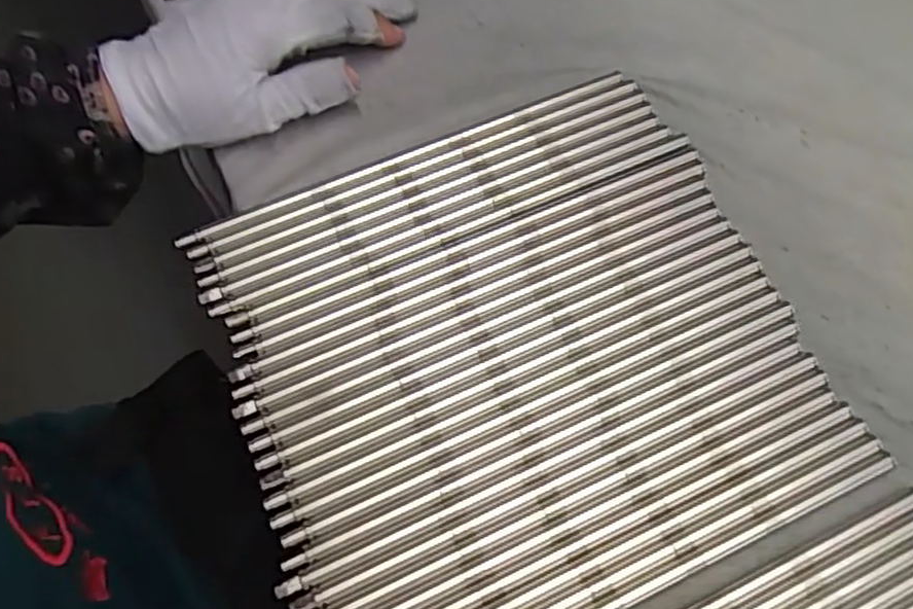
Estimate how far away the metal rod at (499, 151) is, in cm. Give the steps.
Edges: (248, 233), (638, 91)
True size ≈ 19.6 cm
Apparent size = √((638 − 248)² + (233 − 91)²) = 415 px
Focal length ≈ 760 px
Depth = focal length × true size ÷ apparent size = 760 × 19.6 ÷ 415 = 35.9 cm
